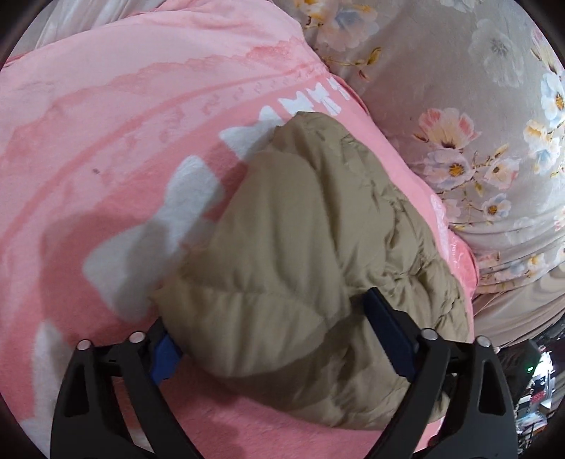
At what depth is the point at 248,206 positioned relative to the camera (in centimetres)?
10.8

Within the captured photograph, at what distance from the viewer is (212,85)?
0.647ft

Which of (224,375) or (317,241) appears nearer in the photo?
(224,375)

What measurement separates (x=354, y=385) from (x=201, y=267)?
10.3 centimetres

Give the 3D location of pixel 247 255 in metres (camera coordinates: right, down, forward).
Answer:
(-0.015, 0.012, 0.093)

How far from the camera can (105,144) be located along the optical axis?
3.92 inches

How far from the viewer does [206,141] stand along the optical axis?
0.511 ft

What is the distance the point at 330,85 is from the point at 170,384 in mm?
606

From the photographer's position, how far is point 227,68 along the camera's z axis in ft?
0.79

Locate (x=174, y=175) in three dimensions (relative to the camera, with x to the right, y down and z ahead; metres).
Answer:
(-0.071, -0.034, 0.127)

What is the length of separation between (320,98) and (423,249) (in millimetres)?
372

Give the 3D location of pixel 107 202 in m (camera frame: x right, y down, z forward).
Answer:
(-0.098, -0.014, 0.092)

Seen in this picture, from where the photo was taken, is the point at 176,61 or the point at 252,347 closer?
the point at 252,347

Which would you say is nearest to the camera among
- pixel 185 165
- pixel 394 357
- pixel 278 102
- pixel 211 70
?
pixel 394 357

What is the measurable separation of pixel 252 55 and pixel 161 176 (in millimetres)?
337

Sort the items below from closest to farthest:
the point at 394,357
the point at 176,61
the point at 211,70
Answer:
the point at 394,357
the point at 176,61
the point at 211,70

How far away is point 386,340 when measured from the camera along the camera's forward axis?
83 mm

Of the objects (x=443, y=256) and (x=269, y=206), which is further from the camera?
(x=443, y=256)

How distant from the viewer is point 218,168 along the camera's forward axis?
5.99 inches

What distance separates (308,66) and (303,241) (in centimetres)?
47.5

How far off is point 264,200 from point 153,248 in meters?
0.07

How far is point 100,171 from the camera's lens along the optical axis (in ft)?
0.31

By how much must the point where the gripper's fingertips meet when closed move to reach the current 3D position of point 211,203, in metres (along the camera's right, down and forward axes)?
(-0.046, -0.051, 0.006)

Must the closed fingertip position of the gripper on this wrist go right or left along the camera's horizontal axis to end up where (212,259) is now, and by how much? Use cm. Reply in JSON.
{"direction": "left", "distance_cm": 3.0}

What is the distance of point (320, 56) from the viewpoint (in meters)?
0.50

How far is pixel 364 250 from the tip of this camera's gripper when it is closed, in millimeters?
56

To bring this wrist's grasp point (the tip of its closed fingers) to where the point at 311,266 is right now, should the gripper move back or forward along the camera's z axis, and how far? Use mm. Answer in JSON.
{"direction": "back", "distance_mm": 27}
